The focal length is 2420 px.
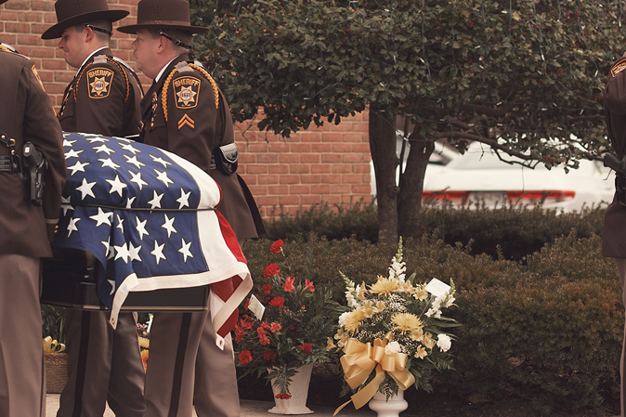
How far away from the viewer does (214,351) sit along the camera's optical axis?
37.8 feet

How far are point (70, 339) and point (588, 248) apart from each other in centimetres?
515

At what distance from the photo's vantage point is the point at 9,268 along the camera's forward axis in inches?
391

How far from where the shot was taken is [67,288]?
1053cm

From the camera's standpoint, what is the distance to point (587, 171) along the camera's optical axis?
36440 millimetres

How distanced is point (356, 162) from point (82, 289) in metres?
13.5

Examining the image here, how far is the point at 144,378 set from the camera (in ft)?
38.8

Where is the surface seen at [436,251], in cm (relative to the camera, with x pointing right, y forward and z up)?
(82, 1606, -28)

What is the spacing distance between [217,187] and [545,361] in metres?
2.97

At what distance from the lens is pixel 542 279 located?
1468 cm

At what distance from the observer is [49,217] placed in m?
10.1

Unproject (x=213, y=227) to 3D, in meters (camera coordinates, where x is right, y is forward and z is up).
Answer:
(-0.45, 10.88, -0.08)

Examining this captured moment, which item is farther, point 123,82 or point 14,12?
point 14,12

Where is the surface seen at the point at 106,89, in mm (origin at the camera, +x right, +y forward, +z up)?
(-1000, 11704, 575)

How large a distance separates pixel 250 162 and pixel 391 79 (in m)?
6.28

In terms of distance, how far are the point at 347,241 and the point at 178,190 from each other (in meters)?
6.41

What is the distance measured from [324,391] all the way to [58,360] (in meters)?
1.70

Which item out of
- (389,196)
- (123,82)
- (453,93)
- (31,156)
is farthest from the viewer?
(389,196)

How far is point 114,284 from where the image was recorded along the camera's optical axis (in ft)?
33.2

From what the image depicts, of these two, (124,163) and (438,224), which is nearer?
(124,163)

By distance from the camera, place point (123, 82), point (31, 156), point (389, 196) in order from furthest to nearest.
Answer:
point (389, 196) > point (123, 82) > point (31, 156)

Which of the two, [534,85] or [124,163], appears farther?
[534,85]

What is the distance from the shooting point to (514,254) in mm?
22387
